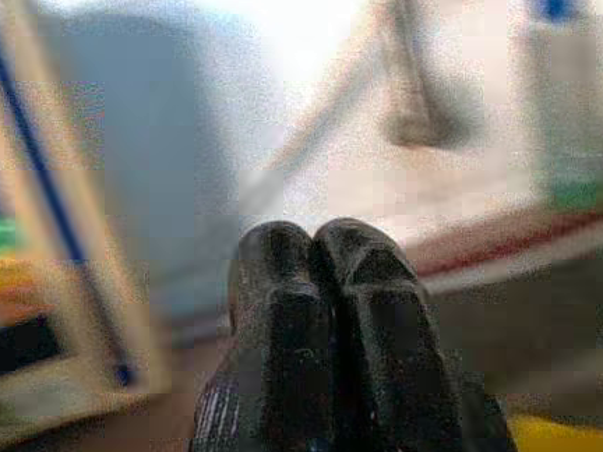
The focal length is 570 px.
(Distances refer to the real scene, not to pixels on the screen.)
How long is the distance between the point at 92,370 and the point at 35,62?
0.583 feet

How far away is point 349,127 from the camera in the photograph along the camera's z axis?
513 mm

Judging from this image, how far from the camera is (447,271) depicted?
476 mm

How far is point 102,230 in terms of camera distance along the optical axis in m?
0.324

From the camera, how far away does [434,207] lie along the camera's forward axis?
1.798ft

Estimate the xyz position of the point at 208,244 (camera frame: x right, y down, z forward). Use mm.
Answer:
(-82, 17, 499)

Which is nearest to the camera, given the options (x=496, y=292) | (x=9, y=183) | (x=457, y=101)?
(x=9, y=183)

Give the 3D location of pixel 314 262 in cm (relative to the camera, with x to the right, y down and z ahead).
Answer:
(0.2, 0.6, 9.3)

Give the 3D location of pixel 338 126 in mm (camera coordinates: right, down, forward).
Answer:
(33, -90, 511)

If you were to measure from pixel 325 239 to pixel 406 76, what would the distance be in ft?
1.466

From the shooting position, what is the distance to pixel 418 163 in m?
0.536

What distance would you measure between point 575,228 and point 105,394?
0.403 m

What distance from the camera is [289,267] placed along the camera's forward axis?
0.086 m

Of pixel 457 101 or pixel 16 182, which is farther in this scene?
pixel 457 101

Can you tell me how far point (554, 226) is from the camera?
0.508 meters

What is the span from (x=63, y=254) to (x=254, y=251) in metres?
0.254

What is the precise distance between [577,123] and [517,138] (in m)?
0.064

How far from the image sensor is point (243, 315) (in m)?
0.075

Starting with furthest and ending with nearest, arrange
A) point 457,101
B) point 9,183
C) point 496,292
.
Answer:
1. point 457,101
2. point 496,292
3. point 9,183

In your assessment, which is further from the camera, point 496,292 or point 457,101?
point 457,101

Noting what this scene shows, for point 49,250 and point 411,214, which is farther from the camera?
point 411,214

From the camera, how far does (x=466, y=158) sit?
0.547 meters
